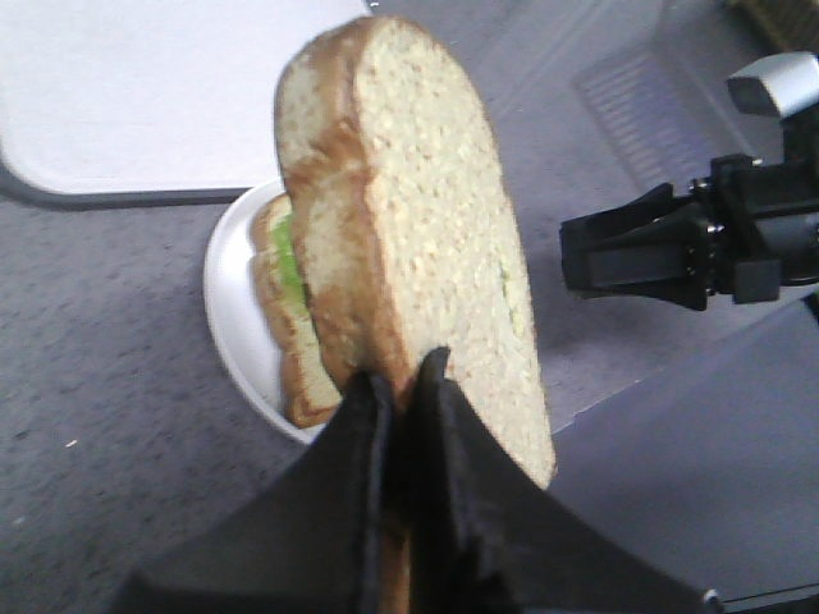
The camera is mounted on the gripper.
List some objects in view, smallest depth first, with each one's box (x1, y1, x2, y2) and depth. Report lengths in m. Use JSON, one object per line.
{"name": "white plate", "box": [203, 180, 321, 443], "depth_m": 0.325}
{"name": "green lettuce", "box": [271, 214, 306, 311], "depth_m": 0.351}
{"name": "white tray", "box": [0, 0, 367, 196], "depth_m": 0.355}

